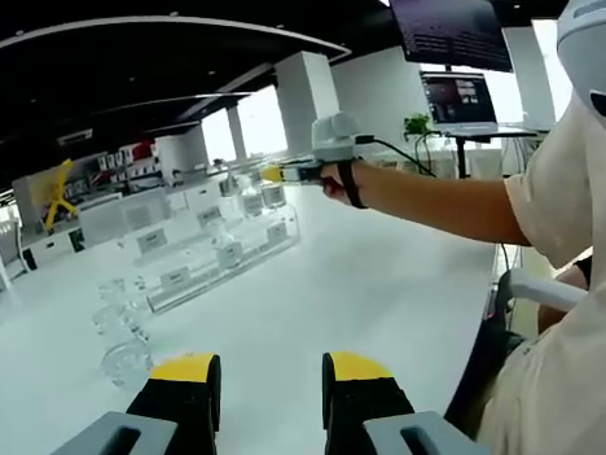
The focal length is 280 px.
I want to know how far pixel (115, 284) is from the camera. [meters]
0.266 meters

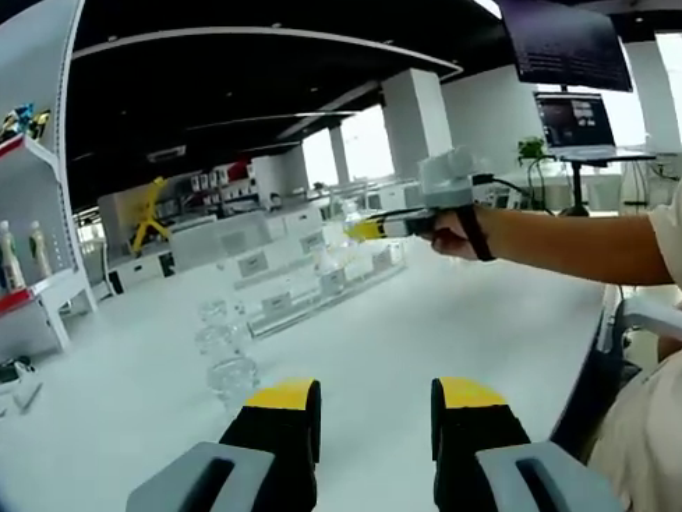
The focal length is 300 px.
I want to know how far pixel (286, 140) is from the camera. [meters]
5.654 meters

